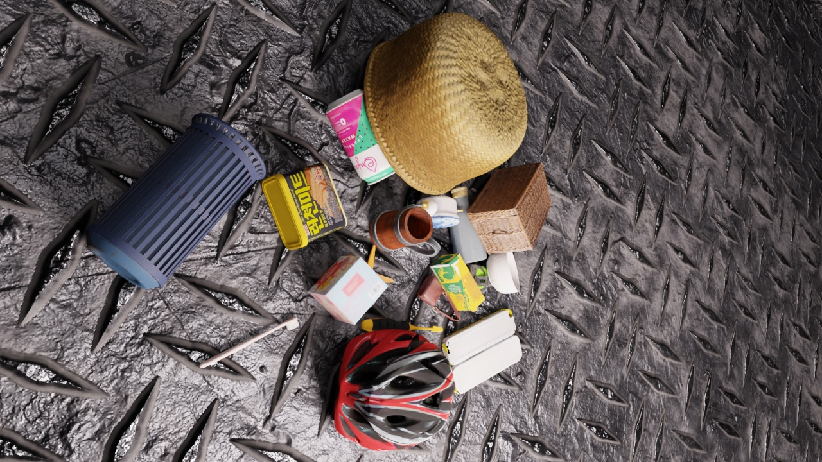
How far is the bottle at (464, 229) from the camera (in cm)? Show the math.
Endpoints: (452, 189), (474, 262)
Actual span ≈ 16.5 cm
Span in the image = √((474 - 452)² + (262 - 189)²) = 76 px
Focal length ≈ 590 px
Distance from the camera = focal length · actual span / span in the image = 590 · 16.5 / 76 = 128.1 cm
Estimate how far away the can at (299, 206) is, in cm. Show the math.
Endpoints: (277, 173), (305, 246)
Actual span ≈ 13.8 cm
Span in the image = √((305 - 277)² + (246 - 173)²) = 78 px
Distance from the camera = focal length · actual span / span in the image = 590 · 13.8 / 78 = 104.4 cm
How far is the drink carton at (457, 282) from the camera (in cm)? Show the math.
Endpoints: (441, 256), (474, 311)
Actual span ≈ 13.5 cm
Span in the image = √((474 - 441)² + (311 - 256)²) = 64 px
Distance from the camera = focal length · actual span / span in the image = 590 · 13.5 / 64 = 124.5 cm
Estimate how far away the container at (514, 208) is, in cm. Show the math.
Endpoints: (510, 166), (510, 252)
Actual span ≈ 18.4 cm
Span in the image = 252 - 166 = 86 px
Distance from the camera = focal length · actual span / span in the image = 590 · 18.4 / 86 = 126.2 cm
